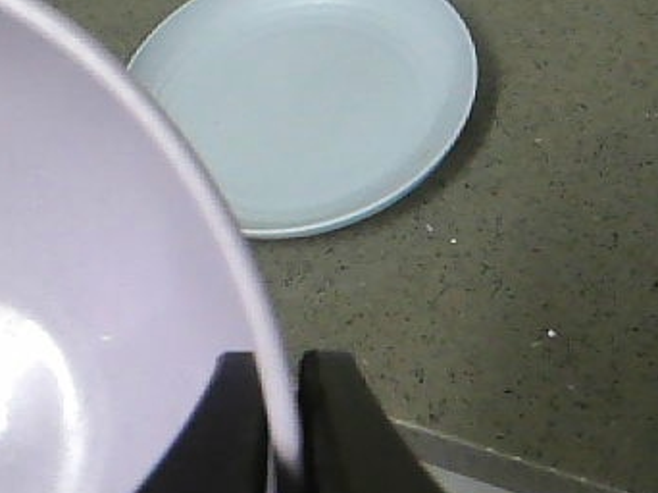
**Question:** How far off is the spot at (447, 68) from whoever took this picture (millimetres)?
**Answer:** 574 millimetres

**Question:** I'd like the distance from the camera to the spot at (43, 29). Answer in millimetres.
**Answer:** 122 millimetres

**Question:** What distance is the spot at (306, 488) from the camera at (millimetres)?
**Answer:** 100 millimetres

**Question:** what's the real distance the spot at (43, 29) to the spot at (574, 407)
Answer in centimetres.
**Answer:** 38.4 centimetres

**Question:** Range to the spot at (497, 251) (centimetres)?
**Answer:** 51.4 centimetres

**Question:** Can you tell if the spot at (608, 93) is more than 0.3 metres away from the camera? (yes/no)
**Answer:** yes

